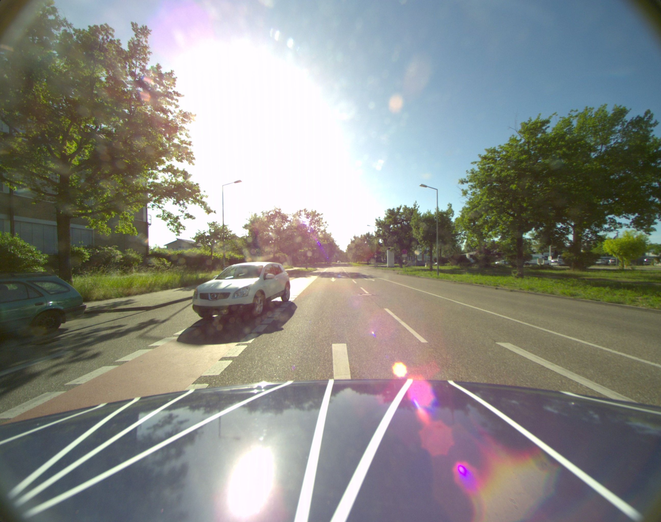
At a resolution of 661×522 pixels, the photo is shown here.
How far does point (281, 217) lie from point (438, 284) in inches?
1295

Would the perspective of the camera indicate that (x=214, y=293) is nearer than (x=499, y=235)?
Yes

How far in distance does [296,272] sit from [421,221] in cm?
1741

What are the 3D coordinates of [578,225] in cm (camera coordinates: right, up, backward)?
(1305, 201, -1229)

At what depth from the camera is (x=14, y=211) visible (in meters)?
14.7

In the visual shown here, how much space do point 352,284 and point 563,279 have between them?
44.0 ft

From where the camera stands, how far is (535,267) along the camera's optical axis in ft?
80.8

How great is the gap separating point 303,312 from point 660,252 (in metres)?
23.3

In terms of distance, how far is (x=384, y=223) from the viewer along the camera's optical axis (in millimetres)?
35448

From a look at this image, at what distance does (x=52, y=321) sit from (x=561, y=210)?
19838 millimetres

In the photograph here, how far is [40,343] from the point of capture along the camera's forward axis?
532 cm

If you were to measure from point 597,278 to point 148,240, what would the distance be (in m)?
39.6

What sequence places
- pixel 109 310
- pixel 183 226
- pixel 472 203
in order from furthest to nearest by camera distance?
pixel 472 203 → pixel 183 226 → pixel 109 310

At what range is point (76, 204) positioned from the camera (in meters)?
10.2

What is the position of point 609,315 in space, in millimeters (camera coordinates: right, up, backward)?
(8776, -1631, -7329)

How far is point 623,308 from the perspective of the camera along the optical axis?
7.99m

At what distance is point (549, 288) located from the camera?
37.7ft

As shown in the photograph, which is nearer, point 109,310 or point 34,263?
point 109,310

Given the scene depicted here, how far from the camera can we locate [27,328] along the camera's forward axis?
5143mm

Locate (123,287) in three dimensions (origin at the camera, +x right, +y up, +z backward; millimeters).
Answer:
(-10463, -1216, -11648)

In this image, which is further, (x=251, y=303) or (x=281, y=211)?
(x=281, y=211)

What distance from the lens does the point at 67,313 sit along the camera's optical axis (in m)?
5.94

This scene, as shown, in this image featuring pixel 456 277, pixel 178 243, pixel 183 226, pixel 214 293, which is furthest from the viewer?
pixel 178 243
